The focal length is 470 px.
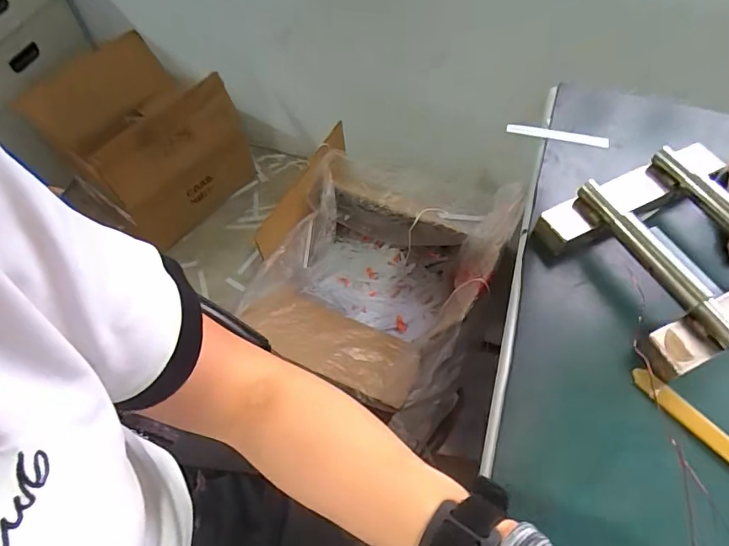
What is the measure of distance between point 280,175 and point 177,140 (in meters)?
0.317

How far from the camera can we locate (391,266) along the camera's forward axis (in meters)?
1.042

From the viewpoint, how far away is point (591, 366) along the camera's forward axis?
399mm

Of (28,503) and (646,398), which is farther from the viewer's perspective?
(646,398)

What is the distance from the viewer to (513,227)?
2.679ft

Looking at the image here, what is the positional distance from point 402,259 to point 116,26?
857 millimetres

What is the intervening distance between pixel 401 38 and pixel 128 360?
2.732 feet

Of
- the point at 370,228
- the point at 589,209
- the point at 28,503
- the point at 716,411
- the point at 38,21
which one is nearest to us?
the point at 28,503

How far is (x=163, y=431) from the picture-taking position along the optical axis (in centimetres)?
45.0

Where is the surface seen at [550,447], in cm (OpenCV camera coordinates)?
(15.2, 14.3, 38.2)

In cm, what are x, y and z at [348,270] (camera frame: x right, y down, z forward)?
(-3.6, -0.5, 103.3)

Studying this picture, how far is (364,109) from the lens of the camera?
1178mm

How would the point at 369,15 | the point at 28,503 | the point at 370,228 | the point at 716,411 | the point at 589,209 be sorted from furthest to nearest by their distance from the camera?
the point at 370,228, the point at 369,15, the point at 589,209, the point at 716,411, the point at 28,503

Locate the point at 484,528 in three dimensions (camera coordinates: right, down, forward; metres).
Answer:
(0.063, 0.133, 0.244)

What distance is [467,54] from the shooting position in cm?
99.2

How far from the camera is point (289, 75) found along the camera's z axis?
117.1cm

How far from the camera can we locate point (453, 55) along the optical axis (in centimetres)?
98.9

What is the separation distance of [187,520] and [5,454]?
0.250m

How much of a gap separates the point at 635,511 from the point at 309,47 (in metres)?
1.028

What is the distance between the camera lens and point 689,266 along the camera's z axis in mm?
417

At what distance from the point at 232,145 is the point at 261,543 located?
977 mm

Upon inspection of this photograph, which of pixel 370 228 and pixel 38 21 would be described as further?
pixel 38 21

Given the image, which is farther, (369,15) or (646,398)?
(369,15)
